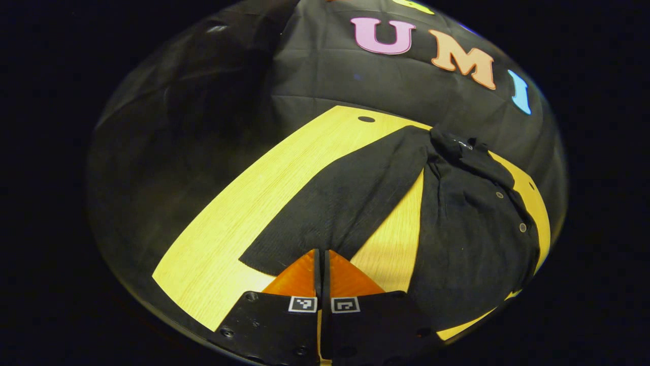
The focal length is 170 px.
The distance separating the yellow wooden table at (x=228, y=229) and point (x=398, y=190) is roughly 8.1 inches.
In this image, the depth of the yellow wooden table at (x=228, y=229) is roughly 5.5 inches.
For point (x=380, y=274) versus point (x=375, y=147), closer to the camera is point (x=380, y=274).
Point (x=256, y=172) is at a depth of 8.3 inches.
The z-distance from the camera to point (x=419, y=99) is 19.9 inches.
